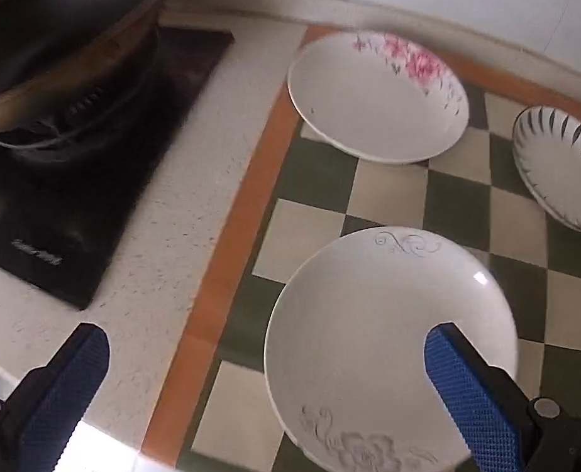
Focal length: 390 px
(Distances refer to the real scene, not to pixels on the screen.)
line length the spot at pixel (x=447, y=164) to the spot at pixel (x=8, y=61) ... 55.4 cm
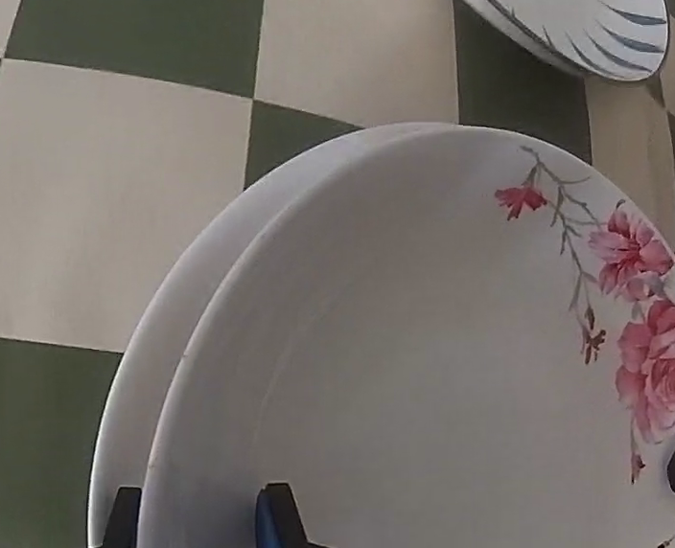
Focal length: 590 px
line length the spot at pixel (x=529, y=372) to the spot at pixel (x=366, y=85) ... 10.2 cm
